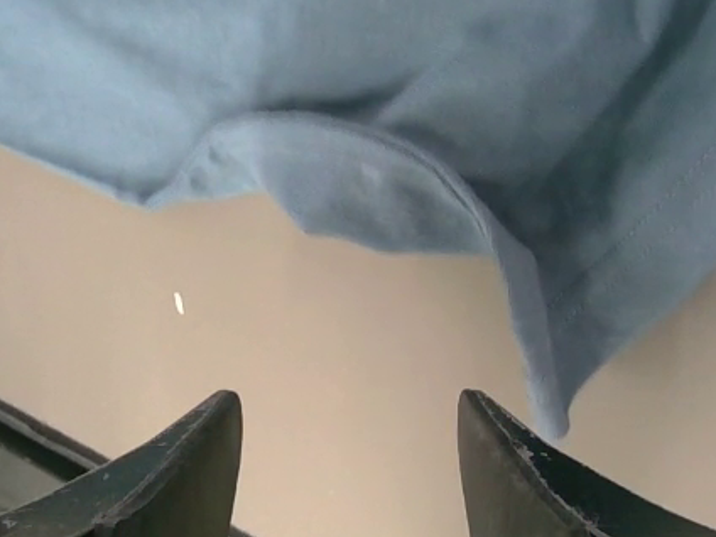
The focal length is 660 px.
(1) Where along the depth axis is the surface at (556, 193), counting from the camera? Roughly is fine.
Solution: 17 cm
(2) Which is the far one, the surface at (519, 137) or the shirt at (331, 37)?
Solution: the shirt at (331, 37)
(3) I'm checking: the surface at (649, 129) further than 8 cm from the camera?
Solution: yes
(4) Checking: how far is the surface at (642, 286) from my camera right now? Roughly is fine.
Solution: 17 cm
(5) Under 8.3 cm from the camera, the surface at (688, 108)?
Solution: no
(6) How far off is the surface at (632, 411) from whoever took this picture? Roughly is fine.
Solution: 19 cm
